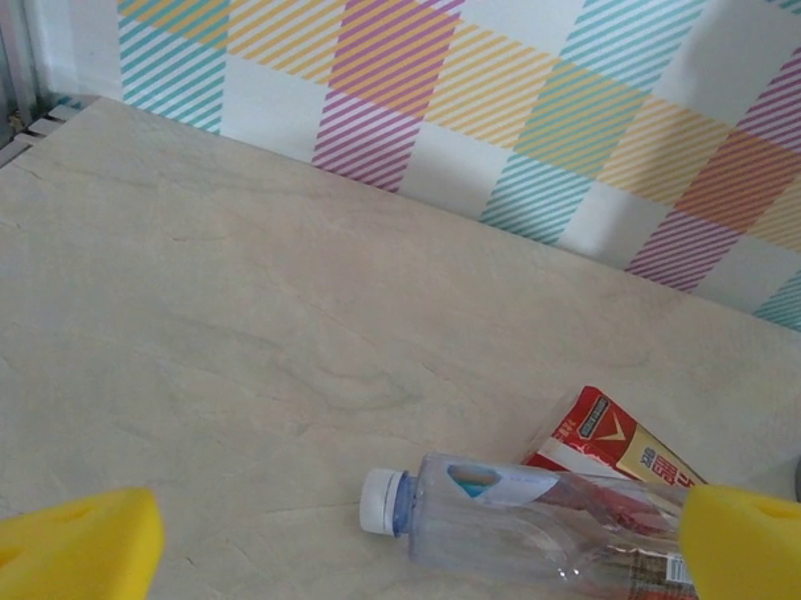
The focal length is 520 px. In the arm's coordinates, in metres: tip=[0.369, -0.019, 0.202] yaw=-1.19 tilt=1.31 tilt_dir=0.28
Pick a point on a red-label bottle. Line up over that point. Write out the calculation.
Red-label bottle: pixel (529, 531)
Going straight down, the gripper lands: below the picture
Error right in the picture ≈ 0.096 m
Error up in the picture ≈ 0.065 m
Picture right, in the arm's axes = (cos(yaw), sin(yaw)) = (cos(-1.19), sin(-1.19)) = (0.372, -0.928)
Picture up, in the arm's axes = (-sin(yaw), cos(yaw)) = (0.928, 0.372)
Move = error right * picture right + error up * picture up = 0.096 * (0.372, -0.928) + 0.065 * (0.928, 0.372) = (0.096, -0.065) m
Target = tip + move = (0.369, -0.019) + (0.096, -0.065) = (0.465, -0.084) m
Length of the move = sqrt(0.096^2 + (-0.065)^2) = 0.116 m
Lined up to begin with (within 0.02 m)? 0.116 >= 0.02, so no
